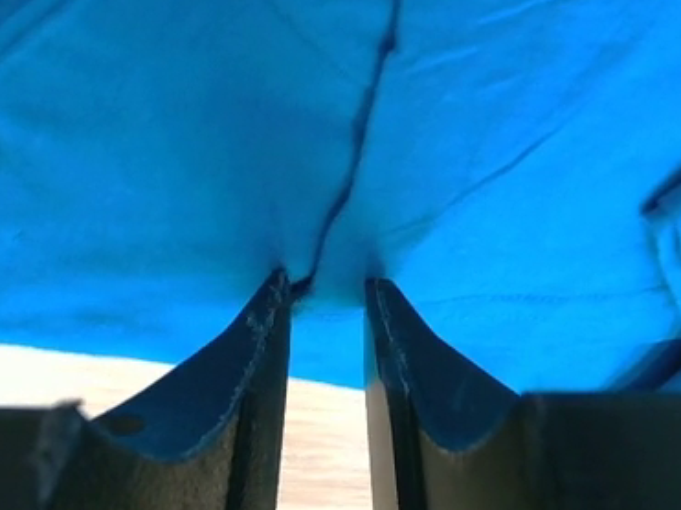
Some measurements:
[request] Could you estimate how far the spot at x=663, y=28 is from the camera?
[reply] Approximately 12.6 centimeters.
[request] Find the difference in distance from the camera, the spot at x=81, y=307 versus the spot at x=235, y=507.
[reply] Approximately 4.8 centimeters.
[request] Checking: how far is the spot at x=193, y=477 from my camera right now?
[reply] Approximately 6.4 centimeters.
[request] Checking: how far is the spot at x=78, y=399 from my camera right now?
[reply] Approximately 17.1 centimeters.
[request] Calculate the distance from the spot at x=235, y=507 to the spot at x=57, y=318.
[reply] Approximately 6.7 centimeters.
